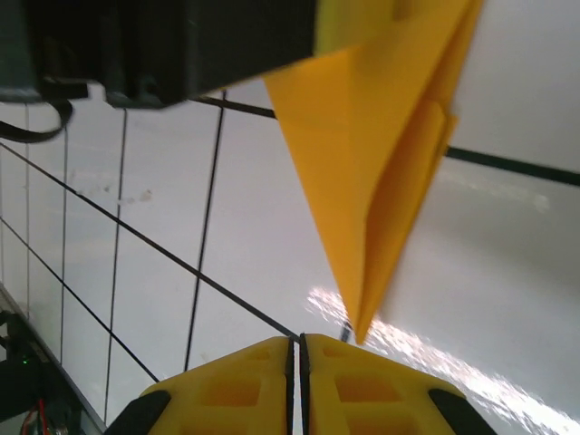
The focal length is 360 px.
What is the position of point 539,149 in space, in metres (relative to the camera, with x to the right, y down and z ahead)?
(0.075, -0.022, 0.107)

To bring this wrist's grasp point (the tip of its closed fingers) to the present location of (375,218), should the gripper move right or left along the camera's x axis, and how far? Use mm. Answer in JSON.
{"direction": "right", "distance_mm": 31}

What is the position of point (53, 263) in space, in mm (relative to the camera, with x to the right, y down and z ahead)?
(-244, 43, 366)

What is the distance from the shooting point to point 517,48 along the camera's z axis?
4.24 inches

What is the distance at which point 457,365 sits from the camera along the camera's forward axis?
0.128m

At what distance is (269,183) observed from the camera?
17.4 centimetres

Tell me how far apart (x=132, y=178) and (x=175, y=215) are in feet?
0.178

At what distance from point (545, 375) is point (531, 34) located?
0.343ft

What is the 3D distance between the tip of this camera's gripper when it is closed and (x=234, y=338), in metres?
0.119

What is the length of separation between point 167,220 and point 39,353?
31.4cm

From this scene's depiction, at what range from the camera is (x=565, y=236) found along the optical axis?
105 mm

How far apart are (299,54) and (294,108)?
0.225ft

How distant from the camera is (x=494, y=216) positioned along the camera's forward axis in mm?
116

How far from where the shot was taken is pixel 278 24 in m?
0.088

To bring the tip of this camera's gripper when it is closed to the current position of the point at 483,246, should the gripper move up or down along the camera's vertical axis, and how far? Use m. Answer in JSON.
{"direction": "up", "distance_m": 0.026}

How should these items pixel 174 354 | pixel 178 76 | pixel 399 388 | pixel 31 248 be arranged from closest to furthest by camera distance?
pixel 399 388 < pixel 178 76 < pixel 174 354 < pixel 31 248

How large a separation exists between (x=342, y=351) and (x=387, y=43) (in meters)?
0.107

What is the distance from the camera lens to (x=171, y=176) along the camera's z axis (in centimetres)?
22.3

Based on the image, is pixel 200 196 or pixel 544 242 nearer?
pixel 544 242

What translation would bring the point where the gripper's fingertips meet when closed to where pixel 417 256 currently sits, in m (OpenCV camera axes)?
(0.046, -0.021, 0.040)

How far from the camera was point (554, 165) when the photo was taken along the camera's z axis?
0.105 metres

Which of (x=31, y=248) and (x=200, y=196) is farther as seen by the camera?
(x=31, y=248)

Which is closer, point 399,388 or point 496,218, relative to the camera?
point 399,388

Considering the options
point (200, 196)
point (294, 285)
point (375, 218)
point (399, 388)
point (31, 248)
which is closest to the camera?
point (399, 388)

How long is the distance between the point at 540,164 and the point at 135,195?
23.5 cm

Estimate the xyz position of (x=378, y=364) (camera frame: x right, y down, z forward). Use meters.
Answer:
(0.018, 0.029, 0.071)

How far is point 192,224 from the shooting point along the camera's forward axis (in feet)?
0.705
